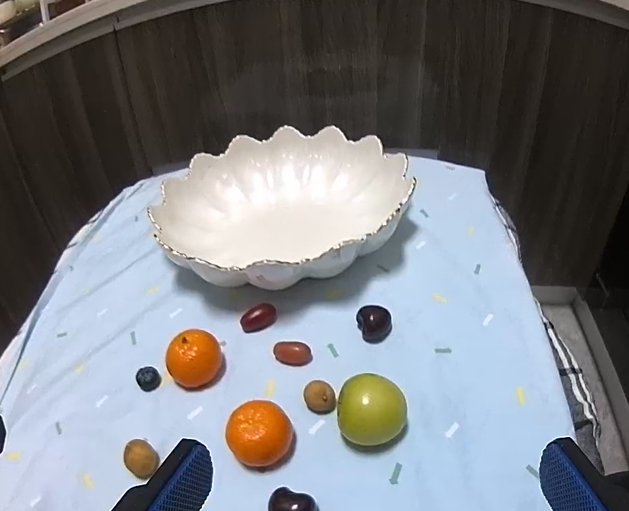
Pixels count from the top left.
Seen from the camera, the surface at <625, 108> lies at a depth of 58.8 cm.
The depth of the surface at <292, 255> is 42.8 cm.
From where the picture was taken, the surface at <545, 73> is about 59.5 cm away.
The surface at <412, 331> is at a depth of 33.4 cm.
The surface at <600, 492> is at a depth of 6.1 cm.
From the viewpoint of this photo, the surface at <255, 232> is 47.0 cm away.
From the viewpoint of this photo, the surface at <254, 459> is 23.9 cm away.
